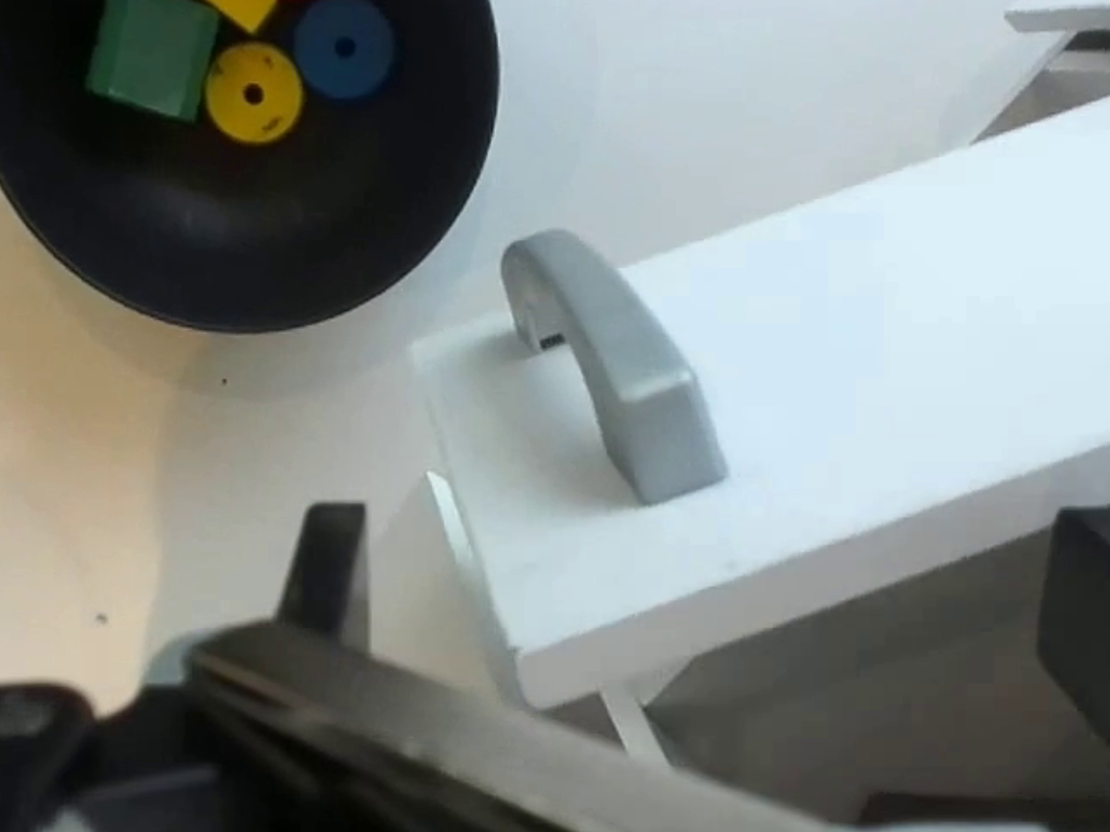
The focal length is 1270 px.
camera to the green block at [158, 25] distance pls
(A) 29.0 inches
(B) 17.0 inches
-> B
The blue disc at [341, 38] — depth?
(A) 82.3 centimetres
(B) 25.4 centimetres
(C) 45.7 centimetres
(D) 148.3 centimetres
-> C
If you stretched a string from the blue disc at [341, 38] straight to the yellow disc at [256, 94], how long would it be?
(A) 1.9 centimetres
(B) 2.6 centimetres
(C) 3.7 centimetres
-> C
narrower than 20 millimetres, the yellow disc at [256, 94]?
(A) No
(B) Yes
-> A
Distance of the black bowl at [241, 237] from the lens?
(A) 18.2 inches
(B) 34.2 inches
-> A
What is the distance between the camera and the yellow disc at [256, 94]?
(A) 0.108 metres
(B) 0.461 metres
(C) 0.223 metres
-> B
